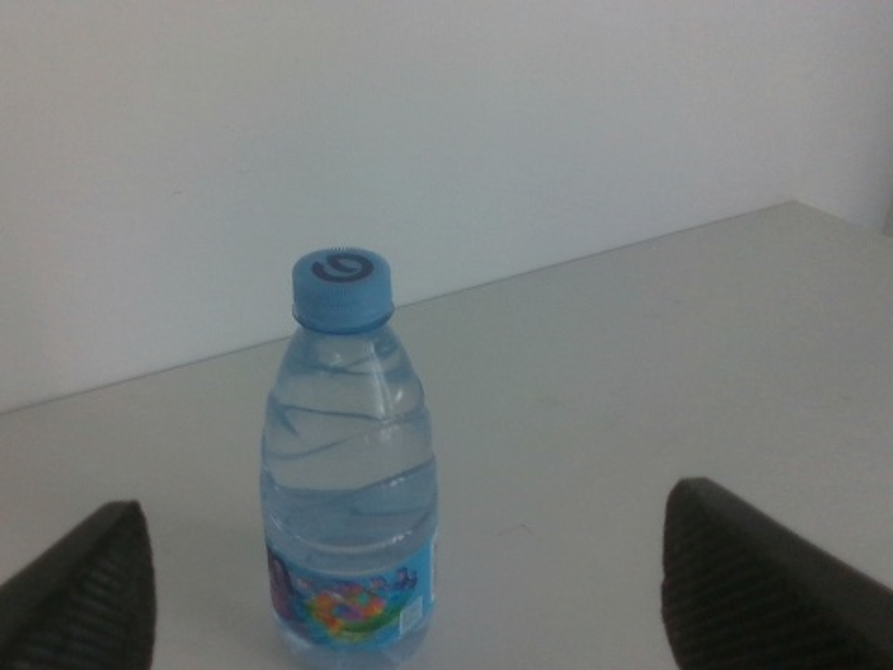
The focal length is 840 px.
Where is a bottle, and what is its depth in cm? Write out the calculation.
Location: (346, 484)
Endpoints: (263, 459), (434, 459)
Apparent size = 434 - 263 = 171 px
Actual size ≈ 6.5 cm
Depth = focal length · actual size / apparent size = 840 · 6.5 / 171 = 31.9 cm
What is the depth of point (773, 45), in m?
0.651
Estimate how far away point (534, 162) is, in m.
0.591
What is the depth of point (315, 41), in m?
0.475
